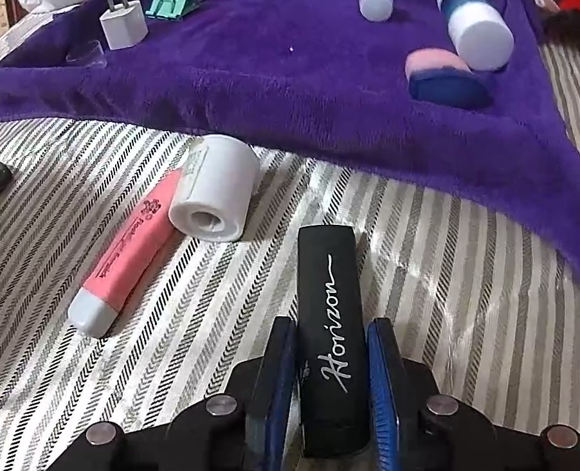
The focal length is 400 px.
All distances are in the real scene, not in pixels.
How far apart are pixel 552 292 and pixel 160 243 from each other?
0.498 ft

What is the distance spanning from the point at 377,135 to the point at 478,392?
98 mm

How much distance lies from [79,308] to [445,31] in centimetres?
26.4

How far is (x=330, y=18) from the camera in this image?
0.24 meters

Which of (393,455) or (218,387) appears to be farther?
(218,387)

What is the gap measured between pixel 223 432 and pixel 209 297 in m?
0.07

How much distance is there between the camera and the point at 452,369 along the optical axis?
115 mm

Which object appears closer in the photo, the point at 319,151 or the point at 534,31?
the point at 319,151

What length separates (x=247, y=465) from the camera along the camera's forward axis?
2.63 inches

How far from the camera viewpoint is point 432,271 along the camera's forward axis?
136 mm

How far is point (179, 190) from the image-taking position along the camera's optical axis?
13.6cm

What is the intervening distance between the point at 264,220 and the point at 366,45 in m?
0.14

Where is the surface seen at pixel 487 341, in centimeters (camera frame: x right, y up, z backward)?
(6.6, -3.6, -11.8)

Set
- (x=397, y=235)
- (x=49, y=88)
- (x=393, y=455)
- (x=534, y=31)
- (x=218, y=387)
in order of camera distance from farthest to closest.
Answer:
(x=534, y=31), (x=49, y=88), (x=397, y=235), (x=218, y=387), (x=393, y=455)

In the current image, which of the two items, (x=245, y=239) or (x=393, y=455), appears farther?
(x=245, y=239)

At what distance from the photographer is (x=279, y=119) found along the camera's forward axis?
0.15 metres

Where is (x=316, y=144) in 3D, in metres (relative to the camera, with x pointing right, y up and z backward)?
(0.010, 0.037, -0.159)

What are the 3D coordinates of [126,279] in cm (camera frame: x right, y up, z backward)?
(-6.1, -1.6, -13.8)

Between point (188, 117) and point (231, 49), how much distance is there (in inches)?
3.28

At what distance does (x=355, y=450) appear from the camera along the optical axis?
0.327 feet

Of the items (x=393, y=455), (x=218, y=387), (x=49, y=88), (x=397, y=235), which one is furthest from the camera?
(x=49, y=88)

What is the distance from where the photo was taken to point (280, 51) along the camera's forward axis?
0.22 metres

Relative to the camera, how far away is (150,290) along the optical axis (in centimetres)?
14.3
